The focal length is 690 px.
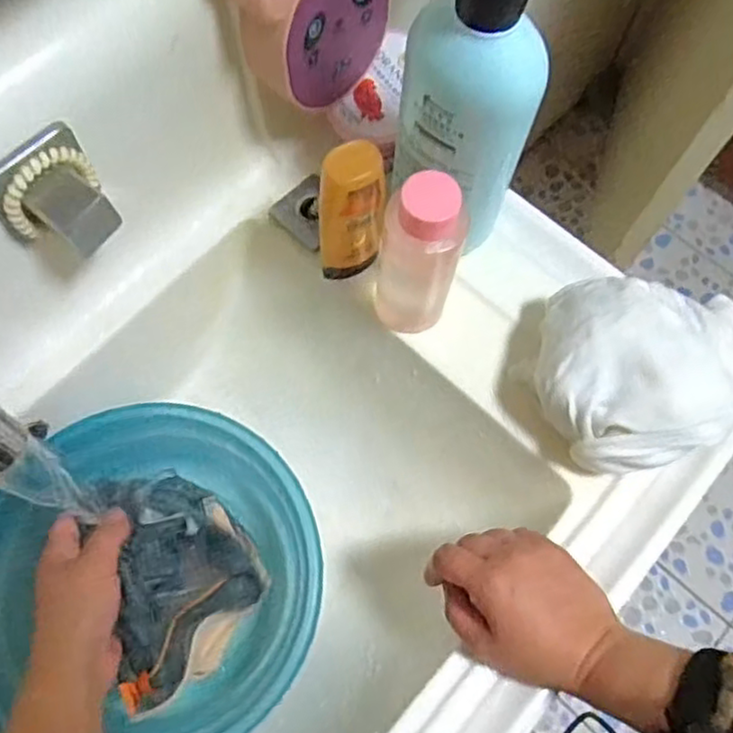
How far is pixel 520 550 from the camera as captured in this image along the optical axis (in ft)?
1.425

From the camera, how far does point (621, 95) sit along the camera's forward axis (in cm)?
145.8

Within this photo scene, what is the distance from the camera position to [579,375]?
1.443 ft

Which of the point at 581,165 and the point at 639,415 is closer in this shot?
the point at 639,415

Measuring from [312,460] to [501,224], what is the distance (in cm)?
26.2

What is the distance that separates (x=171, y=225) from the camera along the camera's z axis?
53.6 cm

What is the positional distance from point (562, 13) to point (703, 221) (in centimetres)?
52.0

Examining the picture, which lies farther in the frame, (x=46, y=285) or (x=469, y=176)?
(x=46, y=285)

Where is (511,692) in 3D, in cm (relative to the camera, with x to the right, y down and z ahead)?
(9.1, 20.5, 43.4)

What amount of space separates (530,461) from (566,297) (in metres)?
0.121

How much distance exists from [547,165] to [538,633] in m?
1.258

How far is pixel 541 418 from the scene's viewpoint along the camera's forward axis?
502 millimetres

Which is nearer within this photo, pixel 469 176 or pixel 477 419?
pixel 469 176

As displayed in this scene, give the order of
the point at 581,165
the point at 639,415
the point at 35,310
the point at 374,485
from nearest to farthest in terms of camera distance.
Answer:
the point at 639,415, the point at 35,310, the point at 374,485, the point at 581,165

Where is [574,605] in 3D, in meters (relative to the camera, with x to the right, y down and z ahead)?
(0.125, 0.144, 0.417)

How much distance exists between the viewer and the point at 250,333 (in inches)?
23.89

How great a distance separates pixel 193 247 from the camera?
21.75 inches

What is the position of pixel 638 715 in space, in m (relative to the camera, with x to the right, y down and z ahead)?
(0.143, 0.184, 0.364)

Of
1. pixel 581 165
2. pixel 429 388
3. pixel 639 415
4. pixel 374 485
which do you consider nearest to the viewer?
pixel 639 415

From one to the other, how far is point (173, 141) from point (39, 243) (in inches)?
4.96

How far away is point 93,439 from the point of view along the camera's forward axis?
546mm

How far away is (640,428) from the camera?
0.430 m

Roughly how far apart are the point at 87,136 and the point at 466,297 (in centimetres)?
29.5
